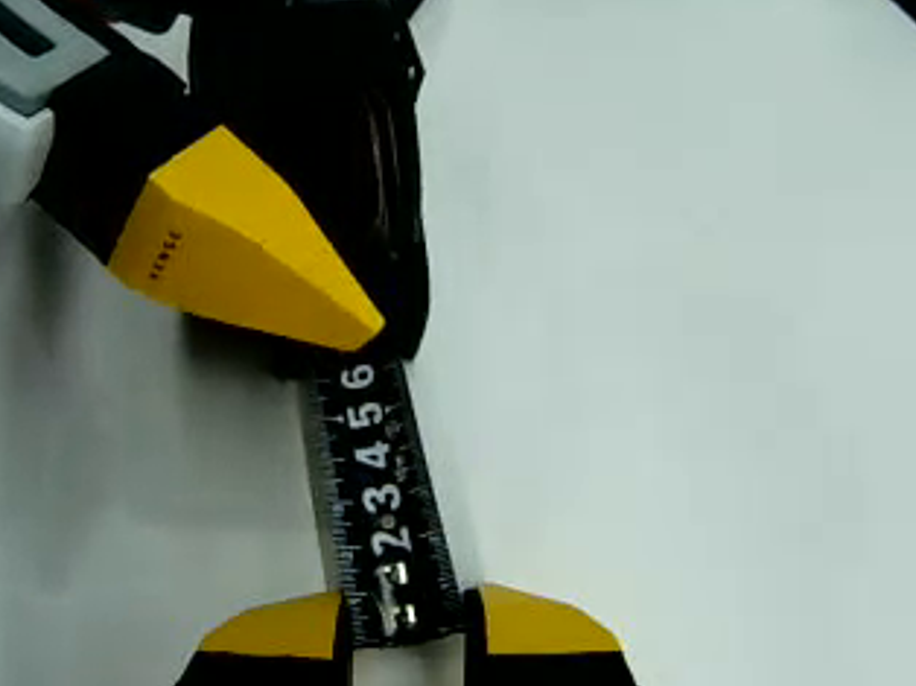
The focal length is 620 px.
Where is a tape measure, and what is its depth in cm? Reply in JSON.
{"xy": [374, 491], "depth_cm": 11.7}
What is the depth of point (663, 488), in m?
0.136
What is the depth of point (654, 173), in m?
0.188
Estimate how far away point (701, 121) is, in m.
0.201
